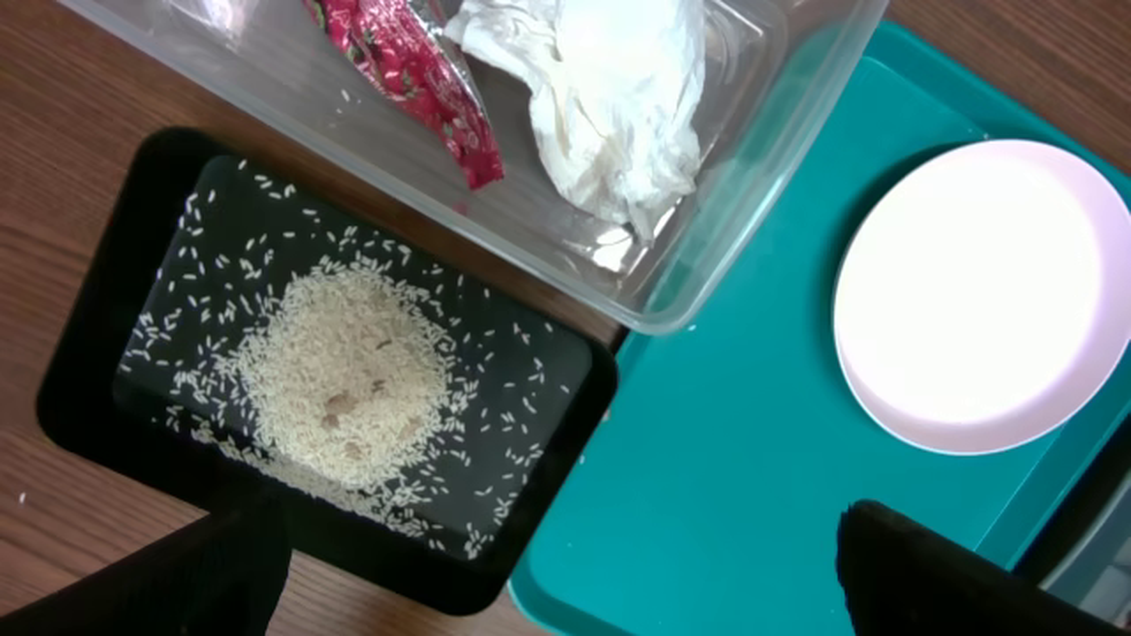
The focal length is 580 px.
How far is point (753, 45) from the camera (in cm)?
31.5
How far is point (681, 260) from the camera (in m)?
0.320
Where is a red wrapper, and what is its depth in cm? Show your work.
Position in the image: (386, 32)
Edges: (391, 99), (449, 44)
Span in pixels = √((449 - 391)² + (99 - 44)²) = 80 px
Physical span ≈ 4.0 cm
Distance = focal length · physical span / span in pixels = 580 · 4.0 / 80 = 29.0 cm
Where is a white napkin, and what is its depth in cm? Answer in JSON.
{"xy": [603, 55], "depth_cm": 28.0}
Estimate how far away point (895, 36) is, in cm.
31.1
